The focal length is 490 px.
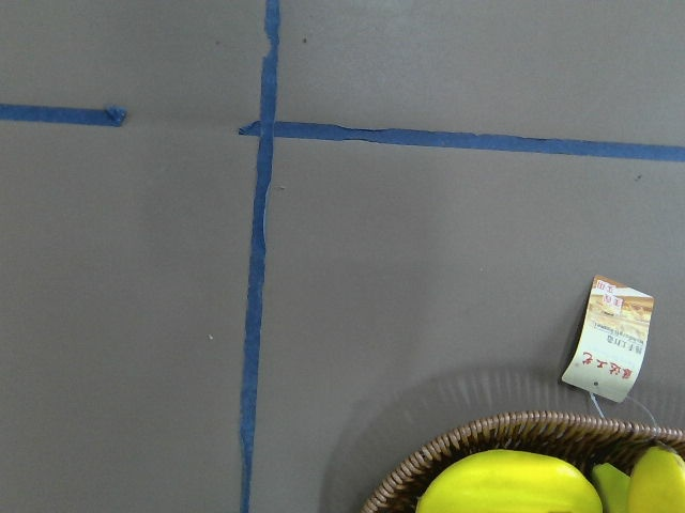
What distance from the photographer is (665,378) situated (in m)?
0.321

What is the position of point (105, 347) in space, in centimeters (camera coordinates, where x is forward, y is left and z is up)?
(30.7, 14.8, -5.8)

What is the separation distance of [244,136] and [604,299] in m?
0.252

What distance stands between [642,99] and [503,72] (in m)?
0.094

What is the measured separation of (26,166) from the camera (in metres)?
0.307

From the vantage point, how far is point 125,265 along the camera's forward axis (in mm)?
309

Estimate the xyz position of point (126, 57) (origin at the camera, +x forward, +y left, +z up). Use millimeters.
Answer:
(311, 136, 125)

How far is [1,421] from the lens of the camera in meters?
0.304

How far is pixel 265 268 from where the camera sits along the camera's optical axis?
1.024 feet

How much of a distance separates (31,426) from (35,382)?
28 mm

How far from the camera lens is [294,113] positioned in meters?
0.314

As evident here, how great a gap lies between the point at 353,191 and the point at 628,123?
18.6 centimetres

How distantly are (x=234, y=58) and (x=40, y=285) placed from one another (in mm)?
187

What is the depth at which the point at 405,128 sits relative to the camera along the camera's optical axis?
31.7 cm

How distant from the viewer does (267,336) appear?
0.311 meters

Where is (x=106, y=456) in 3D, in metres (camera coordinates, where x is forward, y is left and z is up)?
(0.306, 0.147, -0.125)

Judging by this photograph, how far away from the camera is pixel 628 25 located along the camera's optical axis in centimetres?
32.5

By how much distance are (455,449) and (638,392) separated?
0.449 ft
